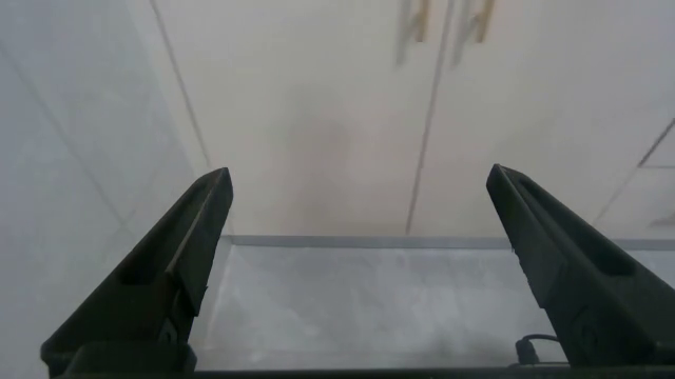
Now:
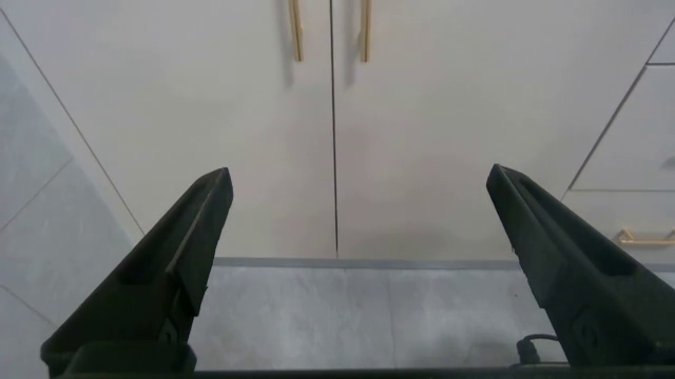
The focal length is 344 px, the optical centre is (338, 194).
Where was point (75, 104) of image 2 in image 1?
[198, 81]
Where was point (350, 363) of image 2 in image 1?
[423, 327]
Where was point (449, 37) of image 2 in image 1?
[551, 20]
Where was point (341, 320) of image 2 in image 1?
[409, 289]
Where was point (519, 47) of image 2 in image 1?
[610, 30]
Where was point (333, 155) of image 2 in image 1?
[425, 130]
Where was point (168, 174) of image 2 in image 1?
[268, 149]
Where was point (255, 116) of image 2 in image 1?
[363, 92]
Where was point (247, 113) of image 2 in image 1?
[356, 90]
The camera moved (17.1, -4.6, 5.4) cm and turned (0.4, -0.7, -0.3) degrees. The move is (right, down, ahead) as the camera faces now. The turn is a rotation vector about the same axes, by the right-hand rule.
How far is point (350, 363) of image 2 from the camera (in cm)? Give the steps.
In image 1: (423, 327)
Lens distortion: small
With the camera's turn undone = (423, 327) rotated by (-0.4, 0.7, 0.3) degrees = (427, 331)
Parallax in x = 427 - 350 = 77 px
Pixels from centre = 427 - 338 = 89 px
Depth = (focal length * move right - pixels from centre * move ahead) / parallax = (344 * 17.1 - 89 * 5.4) / 77 = (5882.4 - 480.6) / 77 = 5401.8 / 77 = 70.2 cm
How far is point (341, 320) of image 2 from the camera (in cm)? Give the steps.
In image 1: (409, 289)
Lens distortion: small
With the camera's turn undone = (409, 289) rotated by (-0.4, 0.7, 0.3) degrees = (413, 292)
Parallax in x = 413 - 341 = 72 px
Pixels from centre = 413 - 338 = 75 px
Depth = (focal length * move right - pixels from centre * move ahead) / parallax = (344 * 17.1 - 75 * 5.4) / 72 = (5882.4 - 405) / 72 = 5477.4 / 72 = 76.1 cm
